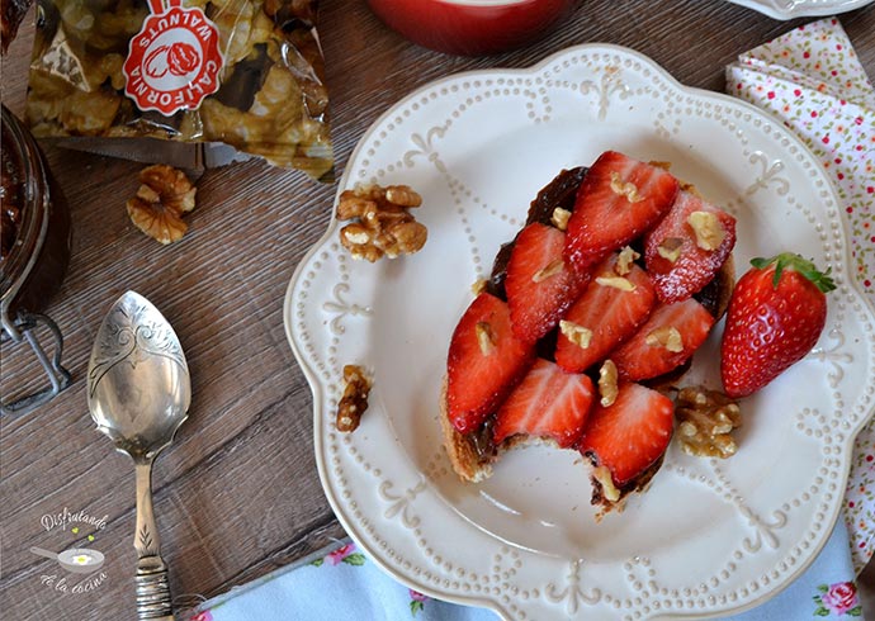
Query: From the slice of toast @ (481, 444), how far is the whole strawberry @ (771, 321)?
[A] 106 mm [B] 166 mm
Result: A
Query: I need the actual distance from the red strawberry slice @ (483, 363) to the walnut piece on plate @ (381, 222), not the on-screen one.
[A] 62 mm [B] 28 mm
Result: A
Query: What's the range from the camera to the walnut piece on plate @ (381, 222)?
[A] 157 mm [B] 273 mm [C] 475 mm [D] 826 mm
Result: C
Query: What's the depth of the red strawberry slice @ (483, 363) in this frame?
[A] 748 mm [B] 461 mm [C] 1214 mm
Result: B
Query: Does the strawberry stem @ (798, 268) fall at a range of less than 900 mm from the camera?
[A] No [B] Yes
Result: B
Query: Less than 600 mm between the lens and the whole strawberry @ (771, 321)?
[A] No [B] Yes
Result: B
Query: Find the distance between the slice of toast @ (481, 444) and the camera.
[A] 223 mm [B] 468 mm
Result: B
